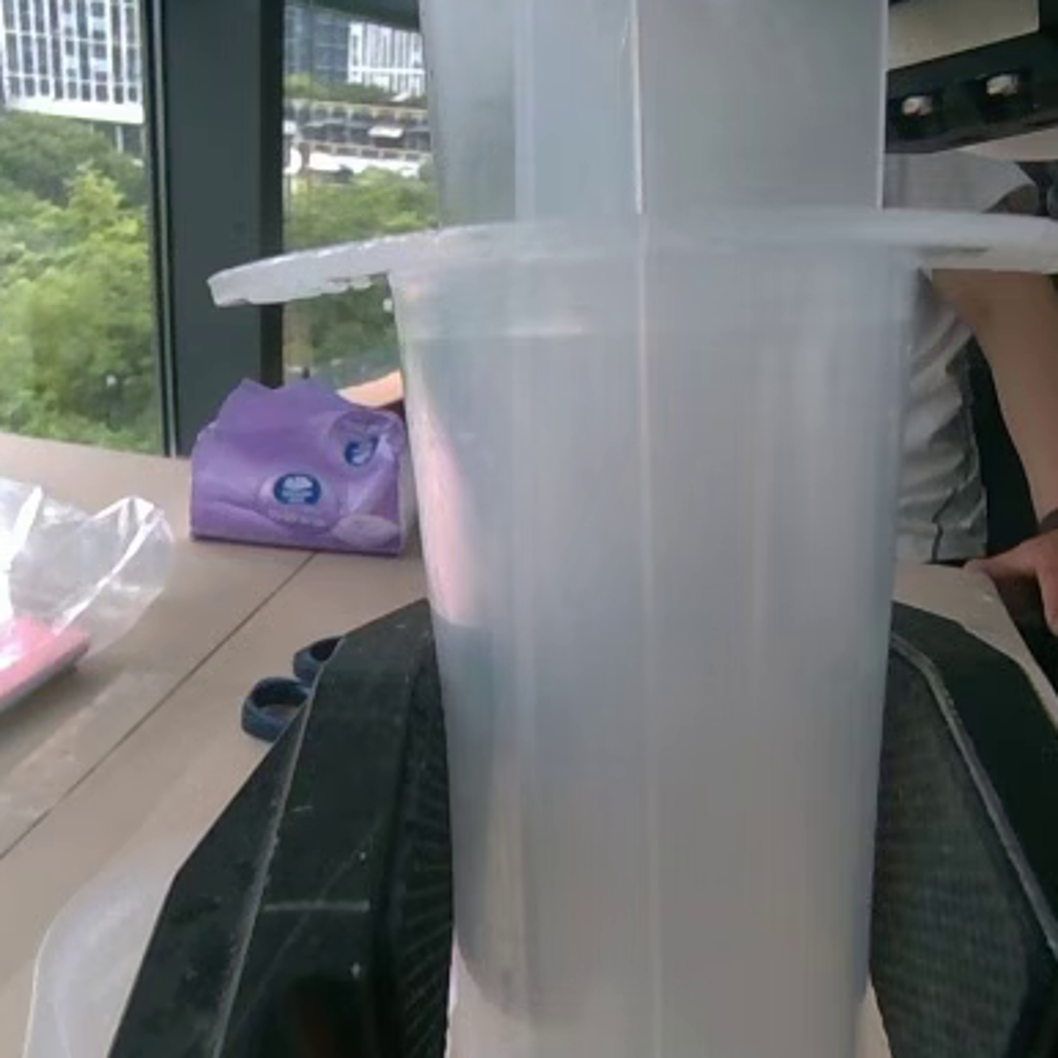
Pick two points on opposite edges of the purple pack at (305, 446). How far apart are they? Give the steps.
Physical size ≈ 8.8 cm
Opposite edges: (298, 546), (310, 382)
Apparent size = √((310 - 298)² + (546 - 382)²) = 164 px
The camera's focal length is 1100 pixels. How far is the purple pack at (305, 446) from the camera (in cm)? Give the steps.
Distance from the camera = focal length × physical size / apparent size = 1100 × 8.8 / 164 = 59.0 cm
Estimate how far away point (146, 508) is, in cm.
48.4
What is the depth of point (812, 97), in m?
0.069
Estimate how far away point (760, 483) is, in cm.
6.9
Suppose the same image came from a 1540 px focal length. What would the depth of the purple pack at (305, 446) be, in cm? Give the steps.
Distance from the camera = focal length × physical size / apparent size = 1540 × 8.8 / 164 = 82.6 cm
